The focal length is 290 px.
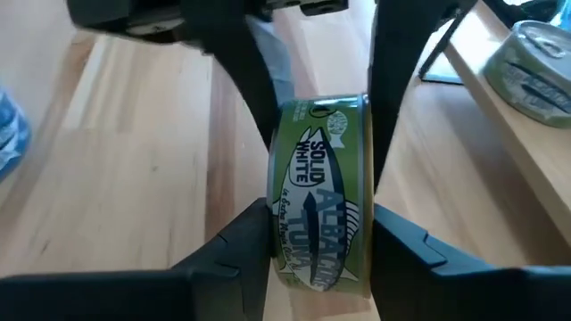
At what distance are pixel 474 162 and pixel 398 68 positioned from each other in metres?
0.185

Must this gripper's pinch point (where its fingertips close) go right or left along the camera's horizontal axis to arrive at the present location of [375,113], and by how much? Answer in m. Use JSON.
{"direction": "right", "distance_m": 0.019}

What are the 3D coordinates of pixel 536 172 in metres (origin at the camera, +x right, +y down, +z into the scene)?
(0.156, 0.007, 0.183)

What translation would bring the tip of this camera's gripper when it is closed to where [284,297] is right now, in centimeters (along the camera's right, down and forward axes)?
(-1.4, 5.2, 4.0)

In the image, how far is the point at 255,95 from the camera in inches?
4.34

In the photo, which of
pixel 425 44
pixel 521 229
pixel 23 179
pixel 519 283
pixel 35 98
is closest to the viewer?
pixel 519 283

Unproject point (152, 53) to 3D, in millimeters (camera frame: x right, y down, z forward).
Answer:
(-112, -87, 232)

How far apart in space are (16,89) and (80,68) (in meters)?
0.040

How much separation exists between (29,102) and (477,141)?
13.35 inches

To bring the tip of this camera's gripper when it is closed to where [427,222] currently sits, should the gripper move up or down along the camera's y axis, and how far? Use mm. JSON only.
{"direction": "down", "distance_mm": 23}

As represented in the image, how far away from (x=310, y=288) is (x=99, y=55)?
23.0cm

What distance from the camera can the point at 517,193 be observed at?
0.226 meters

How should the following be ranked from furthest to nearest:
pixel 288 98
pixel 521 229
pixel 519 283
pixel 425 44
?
pixel 521 229 > pixel 288 98 > pixel 425 44 > pixel 519 283

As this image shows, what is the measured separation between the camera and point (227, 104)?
8.53 inches

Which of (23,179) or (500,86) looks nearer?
(23,179)

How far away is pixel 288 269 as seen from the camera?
9.6 centimetres

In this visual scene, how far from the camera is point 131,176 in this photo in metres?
0.168

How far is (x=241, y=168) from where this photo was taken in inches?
7.38

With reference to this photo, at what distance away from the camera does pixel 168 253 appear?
0.149 meters

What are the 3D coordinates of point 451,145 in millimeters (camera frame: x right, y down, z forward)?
(135, -13, 243)

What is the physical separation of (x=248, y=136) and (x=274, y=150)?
4.33 inches

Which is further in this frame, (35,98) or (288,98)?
(35,98)

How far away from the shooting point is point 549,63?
0.196m

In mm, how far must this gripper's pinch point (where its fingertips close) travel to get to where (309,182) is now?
24

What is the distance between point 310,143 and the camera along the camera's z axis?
93 mm

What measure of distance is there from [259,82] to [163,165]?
0.101 metres
